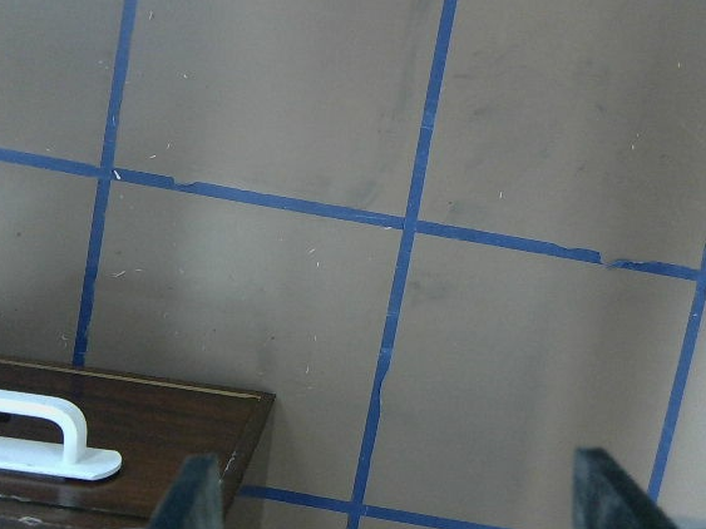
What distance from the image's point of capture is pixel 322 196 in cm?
45.7

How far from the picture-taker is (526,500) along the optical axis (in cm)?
48.3

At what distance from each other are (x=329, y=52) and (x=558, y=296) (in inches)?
10.35

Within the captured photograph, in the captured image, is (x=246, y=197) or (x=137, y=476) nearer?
(x=137, y=476)

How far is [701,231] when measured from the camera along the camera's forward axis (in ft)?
1.507

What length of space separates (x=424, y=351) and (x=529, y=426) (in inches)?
4.19

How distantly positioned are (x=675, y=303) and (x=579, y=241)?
9.2cm

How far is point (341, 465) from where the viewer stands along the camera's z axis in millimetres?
480

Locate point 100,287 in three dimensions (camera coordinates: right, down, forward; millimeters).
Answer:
(-202, 19, 465)

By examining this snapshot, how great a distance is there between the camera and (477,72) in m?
0.446

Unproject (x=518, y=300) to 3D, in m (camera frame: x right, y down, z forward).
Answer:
(0.132, 0.028, 0.465)

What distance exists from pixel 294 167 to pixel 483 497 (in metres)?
0.310

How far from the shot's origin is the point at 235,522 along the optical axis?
0.485 m

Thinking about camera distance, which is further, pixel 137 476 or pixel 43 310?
pixel 43 310

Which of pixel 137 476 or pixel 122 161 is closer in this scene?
pixel 137 476

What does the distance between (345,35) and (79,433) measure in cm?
33.1

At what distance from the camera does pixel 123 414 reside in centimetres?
40.1

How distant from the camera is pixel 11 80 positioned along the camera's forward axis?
44.8cm

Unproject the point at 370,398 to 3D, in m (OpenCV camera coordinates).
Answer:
(0.014, 0.108, 0.474)

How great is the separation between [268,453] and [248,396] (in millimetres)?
54

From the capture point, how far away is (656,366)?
0.471 m
